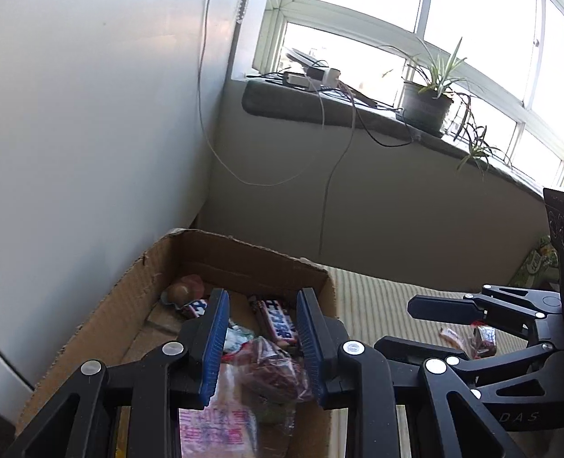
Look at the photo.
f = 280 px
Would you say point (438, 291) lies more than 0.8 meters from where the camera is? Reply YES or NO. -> NO
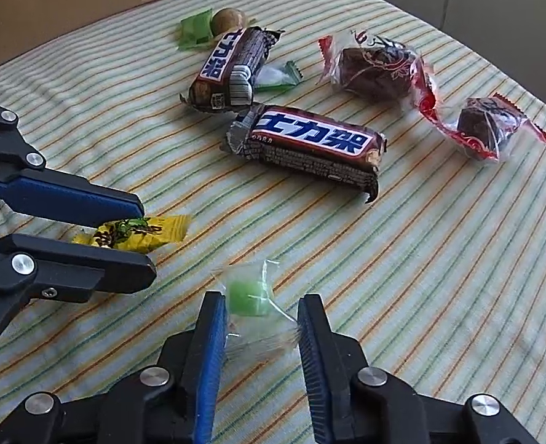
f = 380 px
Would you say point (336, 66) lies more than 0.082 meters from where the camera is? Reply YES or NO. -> YES
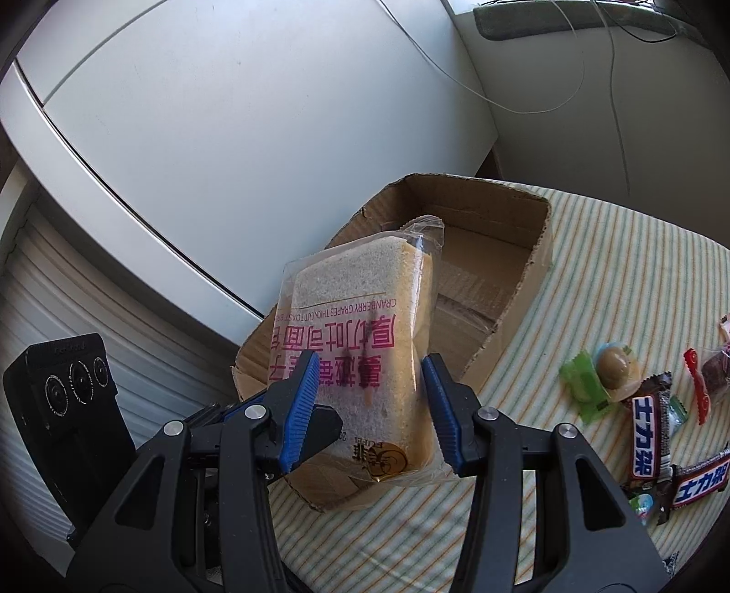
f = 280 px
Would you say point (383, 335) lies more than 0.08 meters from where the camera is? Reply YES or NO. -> YES
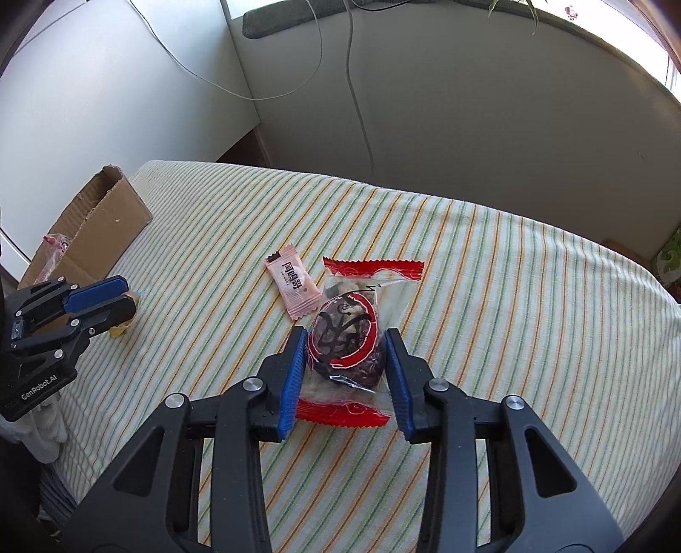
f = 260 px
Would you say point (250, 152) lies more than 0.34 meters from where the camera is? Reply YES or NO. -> YES
